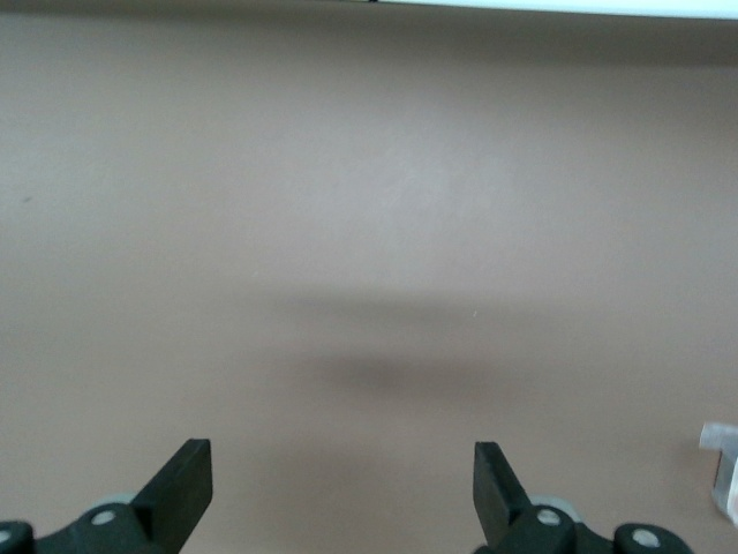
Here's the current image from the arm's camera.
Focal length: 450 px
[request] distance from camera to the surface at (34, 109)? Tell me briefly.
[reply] 0.558 m.
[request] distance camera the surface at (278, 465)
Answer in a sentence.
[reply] It's roughly 0.582 m from the lens.
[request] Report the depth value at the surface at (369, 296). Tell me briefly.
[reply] Around 0.550 m.
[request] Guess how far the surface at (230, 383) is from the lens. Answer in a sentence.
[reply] I'd say 0.575 m.
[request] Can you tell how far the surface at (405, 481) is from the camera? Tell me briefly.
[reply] Roughly 0.570 m.
